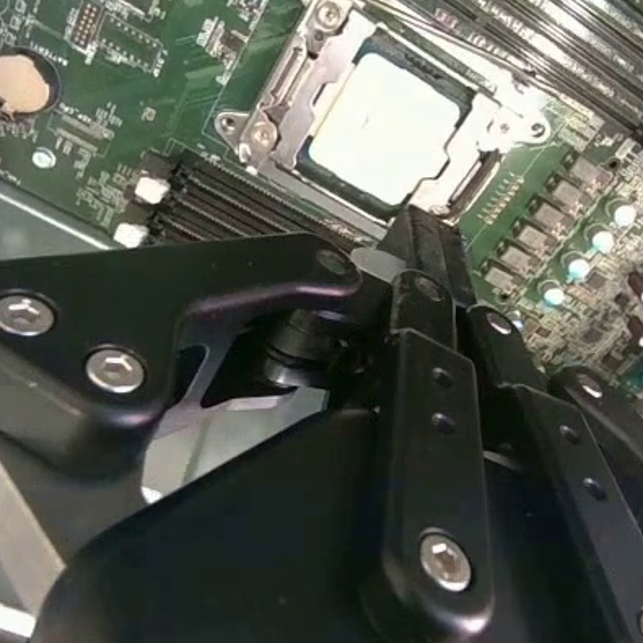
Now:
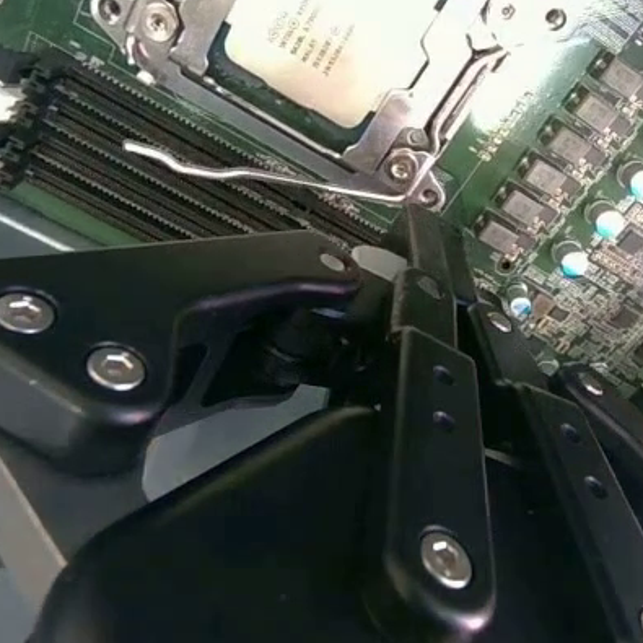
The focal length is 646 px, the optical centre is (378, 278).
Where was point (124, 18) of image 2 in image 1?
[238, 130]
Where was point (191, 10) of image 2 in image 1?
[286, 127]
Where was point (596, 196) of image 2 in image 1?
[569, 247]
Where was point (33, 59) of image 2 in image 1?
[179, 162]
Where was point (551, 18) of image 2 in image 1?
[534, 128]
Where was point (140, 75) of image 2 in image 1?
[248, 168]
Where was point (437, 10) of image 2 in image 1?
[455, 127]
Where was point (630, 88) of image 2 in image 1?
[591, 176]
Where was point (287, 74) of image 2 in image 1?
[351, 169]
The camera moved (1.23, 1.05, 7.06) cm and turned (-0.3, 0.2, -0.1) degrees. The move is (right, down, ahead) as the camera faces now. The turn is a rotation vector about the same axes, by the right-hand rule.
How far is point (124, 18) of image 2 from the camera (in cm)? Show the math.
Same point in image 1: (238, 130)
Lens distortion: small
Without the rotation = (238, 130) rotated by (0.3, -0.2, 0.1) degrees = (236, 126)
Disparity in x = 236 − 124 = 112 px
Pixels from centre = 236 − 378 = -142 px
Depth = (focal length × move right − pixels from centre × move ahead) ÷ disparity = (646 × 1.23 − (-142) × 7.06) ÷ 112 = (794.58 − (-1002.52)) ÷ 112 = 1797.1 ÷ 112 = 16.0 cm
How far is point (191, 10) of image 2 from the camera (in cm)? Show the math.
Same point in image 1: (286, 127)
Lens distortion: small
Without the rotation = (286, 127) rotated by (0.3, -0.2, 0.1) degrees = (284, 123)
Disparity in y = 123 − 10 = 113 px
Pixels from centre = 123 − 278 = -155 px
Depth = (focal length × move down − pixels from centre × move ahead) ÷ disparity = (646 × 1.05 − (-155) × 7.06) ÷ 113 = (678.3 − (-1094.3)) ÷ 113 = 1772.6 ÷ 113 = 15.7 cm
